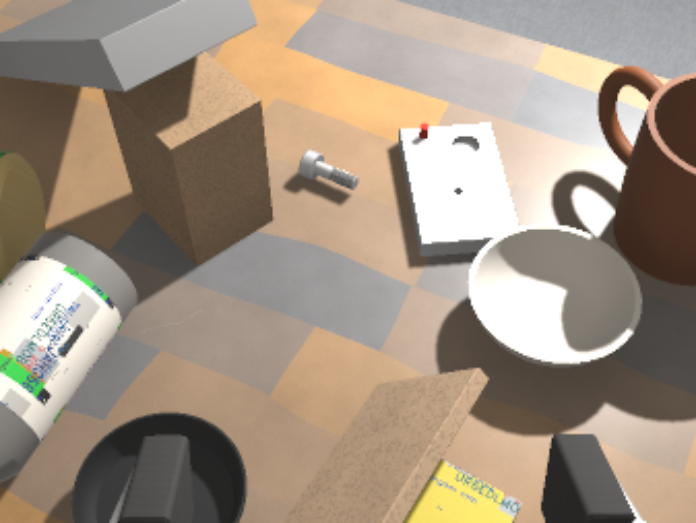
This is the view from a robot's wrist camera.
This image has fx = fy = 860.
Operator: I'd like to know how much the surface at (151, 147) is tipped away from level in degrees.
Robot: 89
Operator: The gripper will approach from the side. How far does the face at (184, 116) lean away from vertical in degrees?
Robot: 90
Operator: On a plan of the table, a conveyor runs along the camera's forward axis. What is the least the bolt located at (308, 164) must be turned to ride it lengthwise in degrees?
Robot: 60
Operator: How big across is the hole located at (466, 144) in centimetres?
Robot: 1.6
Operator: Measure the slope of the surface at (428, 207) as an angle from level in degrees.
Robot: 1
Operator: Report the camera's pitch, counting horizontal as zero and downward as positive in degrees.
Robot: 52
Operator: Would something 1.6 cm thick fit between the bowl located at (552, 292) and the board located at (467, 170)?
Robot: Nope.
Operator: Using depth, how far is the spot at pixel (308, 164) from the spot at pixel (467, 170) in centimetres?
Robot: 8.8
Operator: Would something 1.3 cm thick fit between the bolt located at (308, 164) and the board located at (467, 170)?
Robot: Yep.
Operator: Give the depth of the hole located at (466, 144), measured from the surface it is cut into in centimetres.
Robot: 0.5
